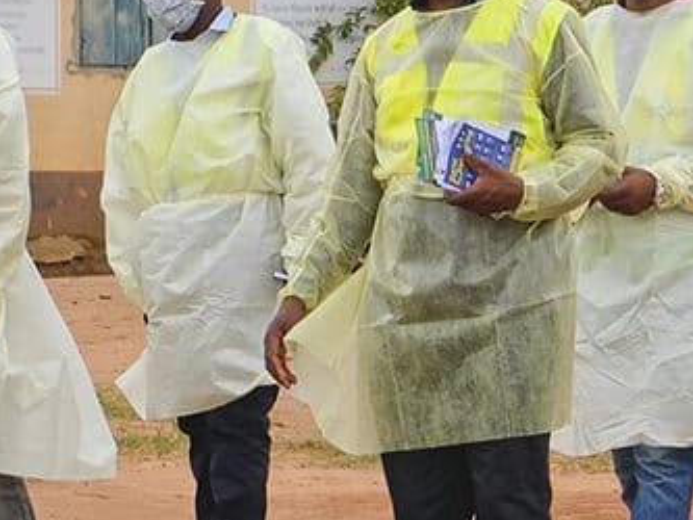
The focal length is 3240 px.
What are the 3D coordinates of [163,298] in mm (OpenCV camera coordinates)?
(-489, 103, 8839)

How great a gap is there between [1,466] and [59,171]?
1311cm

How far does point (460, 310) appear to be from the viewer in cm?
656

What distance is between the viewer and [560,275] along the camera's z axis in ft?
22.0

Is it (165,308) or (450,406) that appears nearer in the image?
(450,406)

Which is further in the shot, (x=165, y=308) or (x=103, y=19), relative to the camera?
(x=103, y=19)

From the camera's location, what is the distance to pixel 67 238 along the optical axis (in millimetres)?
20672

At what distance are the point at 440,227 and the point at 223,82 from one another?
2277 mm

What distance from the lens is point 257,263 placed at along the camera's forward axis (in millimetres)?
8777

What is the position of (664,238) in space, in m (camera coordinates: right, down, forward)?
(0.82, -0.06, 8.34)

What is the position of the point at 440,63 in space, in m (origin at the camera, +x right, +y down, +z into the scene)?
(0.19, -0.40, 6.58)

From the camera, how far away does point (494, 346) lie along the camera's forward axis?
6.56 meters

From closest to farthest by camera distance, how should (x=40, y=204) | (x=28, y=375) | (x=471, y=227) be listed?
(x=471, y=227), (x=28, y=375), (x=40, y=204)

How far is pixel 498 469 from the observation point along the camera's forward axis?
6568 mm

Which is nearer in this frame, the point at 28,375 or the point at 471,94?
the point at 471,94

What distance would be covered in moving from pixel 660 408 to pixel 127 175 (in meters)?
1.68

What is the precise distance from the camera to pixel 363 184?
6743 millimetres

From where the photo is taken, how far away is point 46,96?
20.6 metres

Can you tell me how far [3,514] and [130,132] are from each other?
5.12 feet

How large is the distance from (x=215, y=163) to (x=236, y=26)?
0.40 m

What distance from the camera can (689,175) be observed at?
800cm

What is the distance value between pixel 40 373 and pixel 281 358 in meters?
1.12

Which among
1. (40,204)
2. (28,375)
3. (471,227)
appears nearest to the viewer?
(471,227)
